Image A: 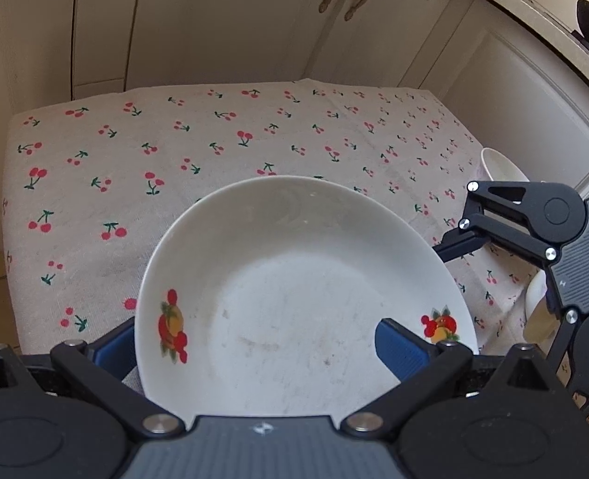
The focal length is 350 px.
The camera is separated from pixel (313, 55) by 64 cm.
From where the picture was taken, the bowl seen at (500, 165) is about 33 cm away.
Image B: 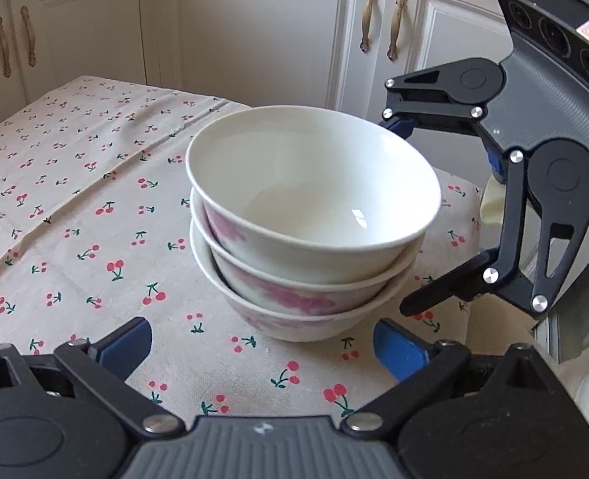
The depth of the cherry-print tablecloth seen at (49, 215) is 22 cm.
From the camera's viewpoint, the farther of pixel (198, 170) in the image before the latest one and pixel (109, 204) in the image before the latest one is pixel (198, 170) in the image before the latest one.
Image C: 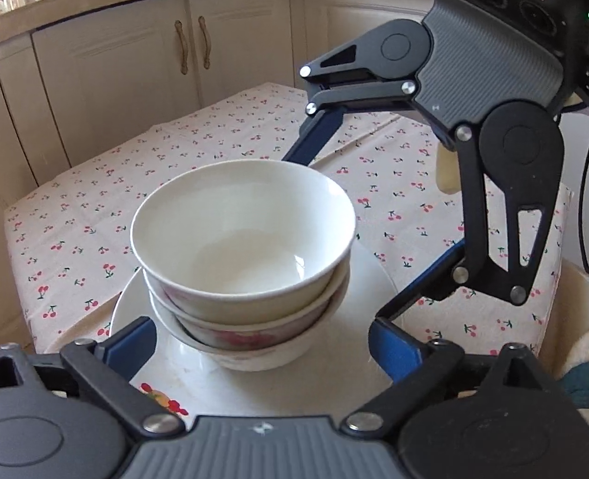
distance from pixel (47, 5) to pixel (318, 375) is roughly 72 cm
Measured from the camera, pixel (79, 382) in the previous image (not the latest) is 7 cm away.
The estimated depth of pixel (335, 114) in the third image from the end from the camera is 33 cm.
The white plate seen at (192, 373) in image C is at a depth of 21 cm.
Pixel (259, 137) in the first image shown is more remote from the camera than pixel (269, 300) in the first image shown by 8 cm.
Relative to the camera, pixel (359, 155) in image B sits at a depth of 18 cm.
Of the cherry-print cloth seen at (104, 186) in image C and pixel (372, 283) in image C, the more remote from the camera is the cherry-print cloth seen at (104, 186) in image C.
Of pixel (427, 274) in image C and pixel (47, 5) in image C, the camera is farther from pixel (47, 5) in image C.
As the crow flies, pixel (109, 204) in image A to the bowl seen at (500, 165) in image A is 37 cm.
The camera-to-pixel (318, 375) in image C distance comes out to 21 cm.
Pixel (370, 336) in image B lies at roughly 19 cm from the camera.
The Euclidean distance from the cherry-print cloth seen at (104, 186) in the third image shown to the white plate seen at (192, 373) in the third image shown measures 31 cm.
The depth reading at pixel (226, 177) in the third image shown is 19 cm.
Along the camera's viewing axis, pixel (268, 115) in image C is 54 cm out.
